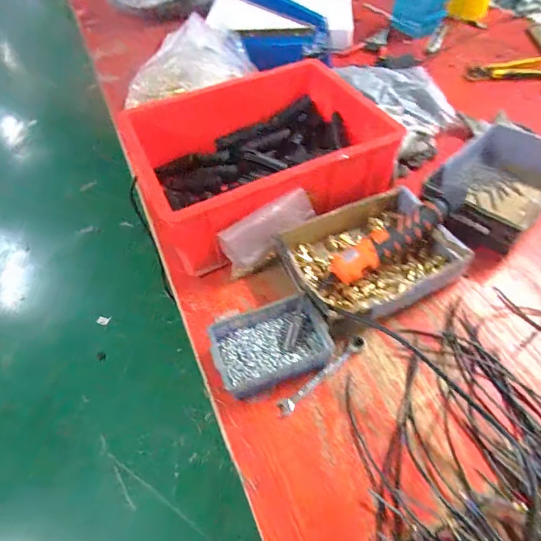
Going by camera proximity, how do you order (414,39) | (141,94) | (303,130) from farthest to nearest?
1. (414,39)
2. (141,94)
3. (303,130)

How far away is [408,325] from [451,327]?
6.1 centimetres

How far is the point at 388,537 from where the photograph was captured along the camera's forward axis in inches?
15.25

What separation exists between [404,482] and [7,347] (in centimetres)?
185.0

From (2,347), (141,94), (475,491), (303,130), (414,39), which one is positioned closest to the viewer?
(475,491)

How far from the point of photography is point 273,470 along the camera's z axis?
16.97 inches

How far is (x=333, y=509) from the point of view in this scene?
0.407 meters

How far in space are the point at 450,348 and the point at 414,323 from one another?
56mm

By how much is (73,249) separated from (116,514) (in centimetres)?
123.9

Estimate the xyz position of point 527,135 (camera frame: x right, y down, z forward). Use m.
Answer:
(0.471, -0.247, 0.679)

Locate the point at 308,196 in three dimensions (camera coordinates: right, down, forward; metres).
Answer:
(0.058, -0.116, 0.578)

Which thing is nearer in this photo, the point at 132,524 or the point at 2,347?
the point at 132,524

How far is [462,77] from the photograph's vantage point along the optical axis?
986 mm

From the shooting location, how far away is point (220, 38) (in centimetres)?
82.7

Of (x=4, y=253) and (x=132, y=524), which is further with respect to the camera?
(x=4, y=253)

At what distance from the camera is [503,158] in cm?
70.4

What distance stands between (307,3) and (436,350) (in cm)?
104.4

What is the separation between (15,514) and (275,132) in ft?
4.882

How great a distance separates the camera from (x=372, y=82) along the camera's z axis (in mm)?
807

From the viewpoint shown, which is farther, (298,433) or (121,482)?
(121,482)

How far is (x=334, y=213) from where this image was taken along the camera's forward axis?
23.53 inches

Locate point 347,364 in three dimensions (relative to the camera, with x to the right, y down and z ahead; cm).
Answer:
(10.3, 12.7, 50.1)

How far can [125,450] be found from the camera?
1225mm
